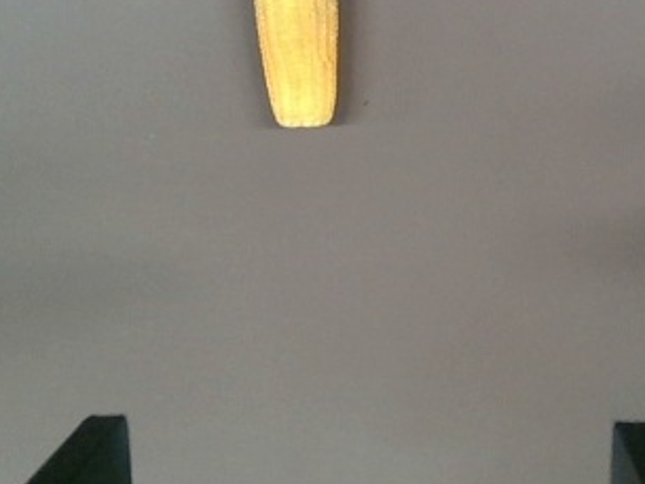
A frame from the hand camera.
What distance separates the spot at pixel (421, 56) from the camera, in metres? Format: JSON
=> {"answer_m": 0.517}
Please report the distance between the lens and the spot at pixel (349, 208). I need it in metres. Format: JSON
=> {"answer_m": 0.559}
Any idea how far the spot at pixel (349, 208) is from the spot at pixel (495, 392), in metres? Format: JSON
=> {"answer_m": 0.172}
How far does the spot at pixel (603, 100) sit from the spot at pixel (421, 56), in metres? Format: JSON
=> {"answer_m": 0.123}
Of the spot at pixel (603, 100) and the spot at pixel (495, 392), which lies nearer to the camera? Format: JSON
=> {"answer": "spot at pixel (603, 100)"}
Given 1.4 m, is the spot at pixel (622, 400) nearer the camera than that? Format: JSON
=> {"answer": true}
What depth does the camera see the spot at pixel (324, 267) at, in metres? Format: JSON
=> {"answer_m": 0.577}
